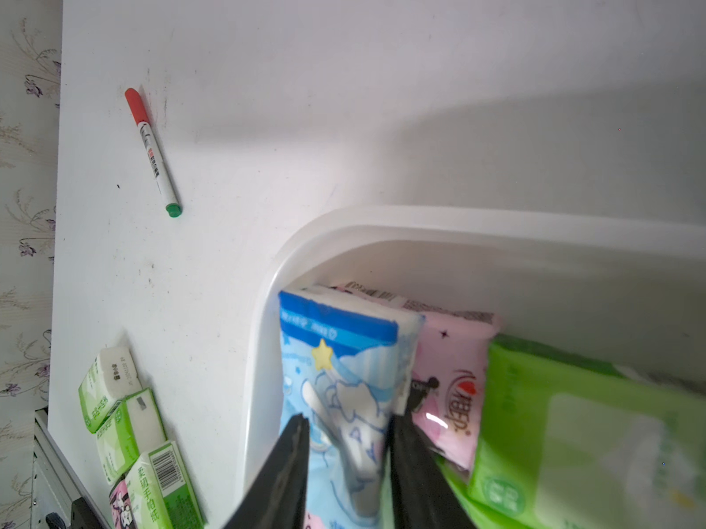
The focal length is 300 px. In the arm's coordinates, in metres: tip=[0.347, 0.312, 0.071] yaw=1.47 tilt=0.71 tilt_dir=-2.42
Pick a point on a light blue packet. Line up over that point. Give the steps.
Light blue packet: at (343, 361)
Where the gripper would land: (342, 432)
Offset right in the image ≈ 0.006 m
Offset up in the image ≈ 0.025 m
Image right, in the arm's axes = (cos(yaw), sin(yaw)) = (cos(1.47), sin(1.47)) = (0.101, 0.995)
Image up, in the arm's axes = (-sin(yaw), cos(yaw)) = (-0.995, 0.101)
Move = offset right × image right + offset up × image up = 0.006 × (0.101, 0.995) + 0.025 × (-0.995, 0.101) = (-0.024, 0.008) m
New position = tip + move = (0.347, 0.312) + (-0.024, 0.008) = (0.323, 0.320) m
Length of the move = √((-0.024)² + 0.008²) = 0.025 m
Lined up before moving (within 0.02 m)? 0.025 ≥ 0.02, so no
